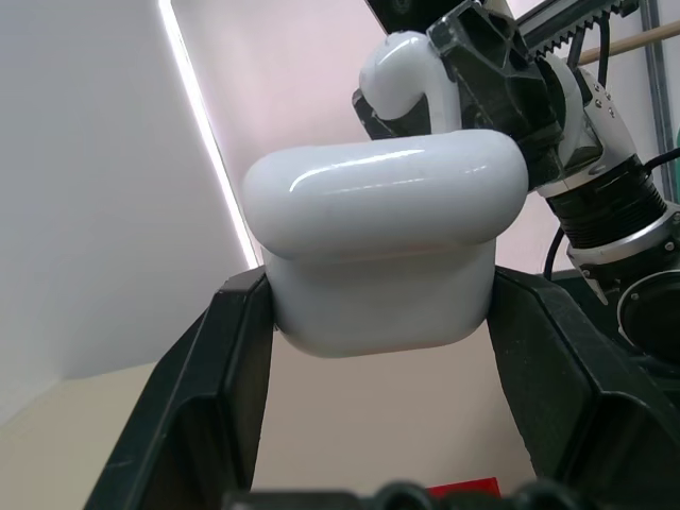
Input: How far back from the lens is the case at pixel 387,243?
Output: 7.4 centimetres
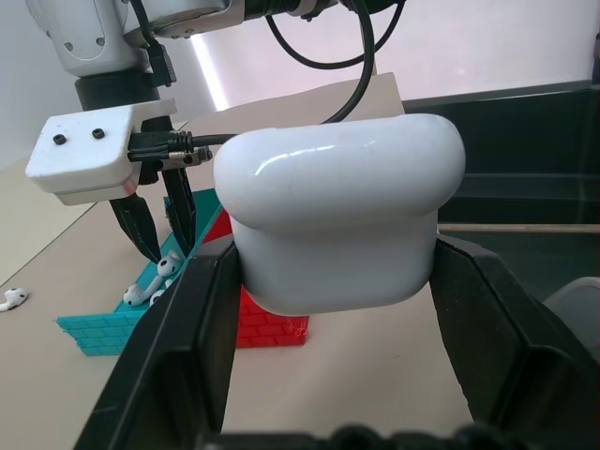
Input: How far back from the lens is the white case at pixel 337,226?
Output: 7.7 centimetres
